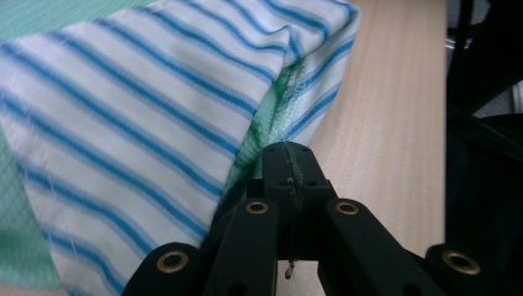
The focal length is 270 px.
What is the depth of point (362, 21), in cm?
17.2
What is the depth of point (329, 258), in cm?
7.0
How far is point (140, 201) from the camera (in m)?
0.109
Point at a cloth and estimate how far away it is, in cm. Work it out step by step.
Position in the image: (123, 122)
Endpoints: (22, 178), (334, 94)
Apparent size = √((334 - 22)² + (178 - 94)²) = 323 px
Real size ≈ 14.4 cm
Depth = focal length × real size / apparent size = 270 × 14.4 / 323 = 12.0 cm
